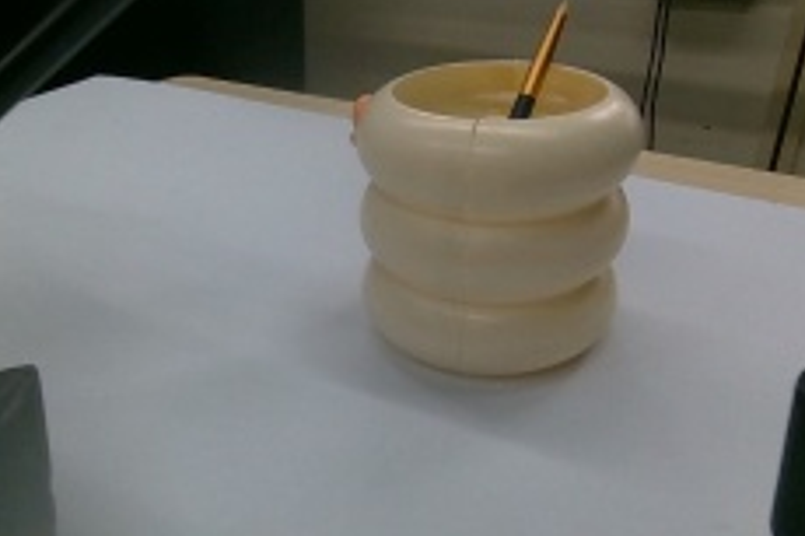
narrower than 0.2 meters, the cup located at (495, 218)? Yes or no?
yes
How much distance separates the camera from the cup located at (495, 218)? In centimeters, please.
25.4 centimeters
